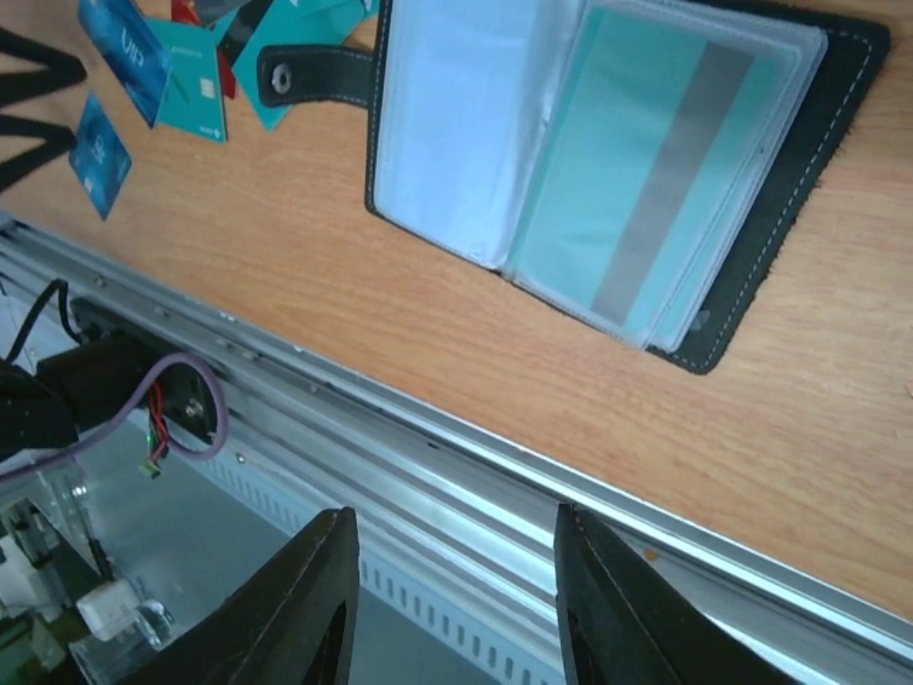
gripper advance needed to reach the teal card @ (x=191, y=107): 250 millimeters
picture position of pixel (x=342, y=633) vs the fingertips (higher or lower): lower
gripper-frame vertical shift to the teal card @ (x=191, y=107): up by 53 millimeters
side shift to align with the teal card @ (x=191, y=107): left by 143 millimeters
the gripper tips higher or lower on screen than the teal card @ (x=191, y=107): lower
